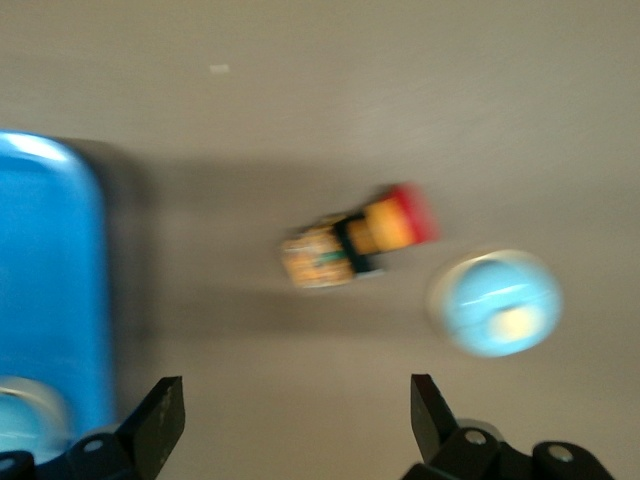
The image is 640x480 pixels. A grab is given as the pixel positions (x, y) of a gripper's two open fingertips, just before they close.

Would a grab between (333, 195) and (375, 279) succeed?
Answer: Yes

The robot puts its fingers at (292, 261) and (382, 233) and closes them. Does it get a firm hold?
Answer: No

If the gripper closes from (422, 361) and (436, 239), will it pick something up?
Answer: No

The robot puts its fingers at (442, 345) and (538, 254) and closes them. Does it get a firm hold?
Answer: Yes

